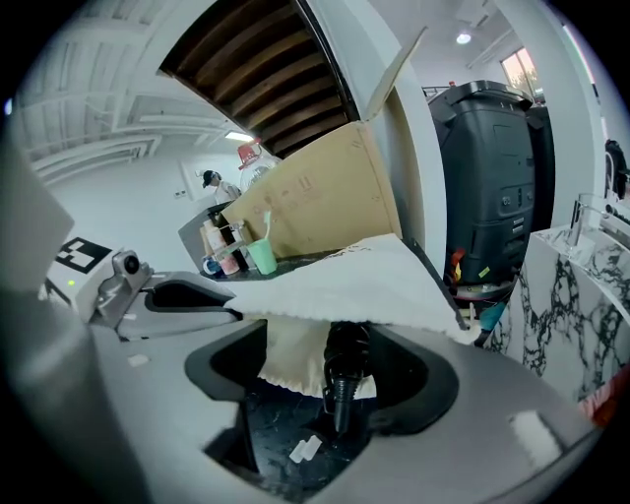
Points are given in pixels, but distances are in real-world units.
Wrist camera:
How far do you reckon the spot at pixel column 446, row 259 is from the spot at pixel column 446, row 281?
The distance is about 12.0 centimetres.
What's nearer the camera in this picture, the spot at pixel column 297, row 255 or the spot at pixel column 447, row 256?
That's the spot at pixel column 297, row 255.
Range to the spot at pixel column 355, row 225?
I'd estimate 36.6 centimetres.
